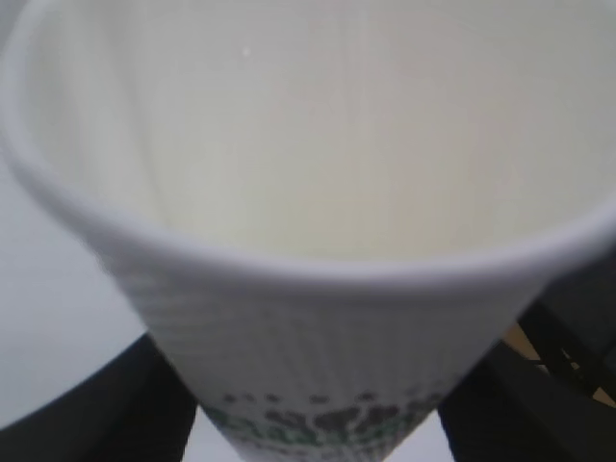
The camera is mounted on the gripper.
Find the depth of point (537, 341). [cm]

37.6 cm

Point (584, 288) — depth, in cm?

37.6 cm

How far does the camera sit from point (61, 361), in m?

0.355 m

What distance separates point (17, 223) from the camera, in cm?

48.7 cm

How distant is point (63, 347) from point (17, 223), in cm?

18.8 cm

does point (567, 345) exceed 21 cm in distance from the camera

yes

